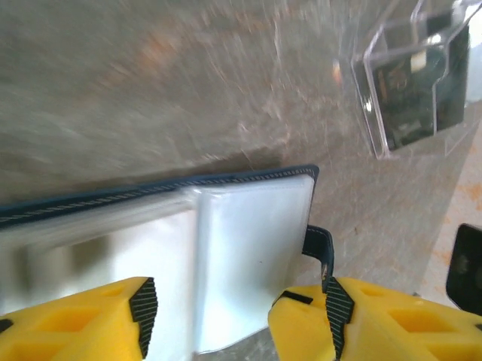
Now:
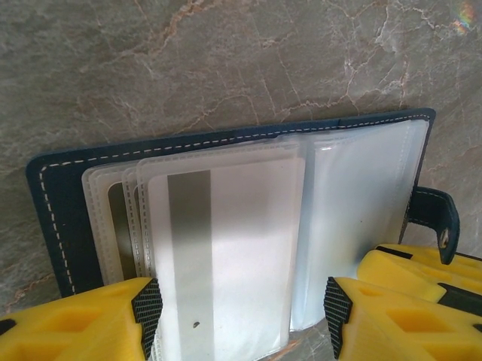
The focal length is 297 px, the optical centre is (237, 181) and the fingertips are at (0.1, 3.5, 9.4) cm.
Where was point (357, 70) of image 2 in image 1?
[249, 130]
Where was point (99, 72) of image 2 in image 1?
[20, 131]
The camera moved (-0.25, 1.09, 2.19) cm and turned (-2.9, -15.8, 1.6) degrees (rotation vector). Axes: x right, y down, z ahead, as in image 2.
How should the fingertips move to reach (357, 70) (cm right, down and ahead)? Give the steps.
In image 1: (249, 130)
Lens distortion: small
With the camera's turn undone = (249, 130) rotated by (2.9, 15.8, -1.6) degrees = (333, 110)
Disparity in y = 110 - 70 = 40 px
Pixels from centre = 110 - 181 = -71 px
Depth = (focal length · move down - pixels from centre · move ahead) / disparity = (297 · 1.09 - (-71) · 2.19) / 40 = (323.73 - (-155.49)) / 40 = 479.22 / 40 = 12.0 cm
Right of the camera = (x - centre x) · depth / focal length = (357 - 237) · 12.0 / 297 = 4.8 cm
Down from the camera = (y - centre y) · depth / focal length = (70 - 181) · 12.0 / 297 = -4.5 cm
Offset = (right, down, depth) - fingertips = (4.8, -4.5, 12.0) - (0.1, 3.5, 9.4) = (4.7, -8.0, 2.6) cm
Is that point where the fingertips would close? no
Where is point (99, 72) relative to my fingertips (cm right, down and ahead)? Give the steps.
In image 1: (20, 131)
Lens distortion: small
With the camera's turn undone = (20, 131) rotated by (2.9, 15.8, -1.6) degrees = (124, 128)
Disparity in y = 128 - 72 = 56 px
Pixels from centre = 128 - 181 = -53 px
Depth = (focal length · move down - pixels from centre · move ahead) / disparity = (297 · 1.09 - (-53) · 2.19) / 56 = (323.73 - (-116.07)) / 56 = 439.8 / 56 = 7.9 cm
Right of the camera = (x - centre x) · depth / focal length = (99 - 237) · 7.9 / 297 = -3.7 cm
Down from the camera = (y - centre y) · depth / focal length = (72 - 181) · 7.9 / 297 = -2.9 cm
Offset = (right, down, depth) - fingertips = (-3.7, -2.9, 7.9) - (0.1, 3.5, 9.4) = (-3.8, -6.4, -1.5) cm
Is that point where the fingertips would close? no
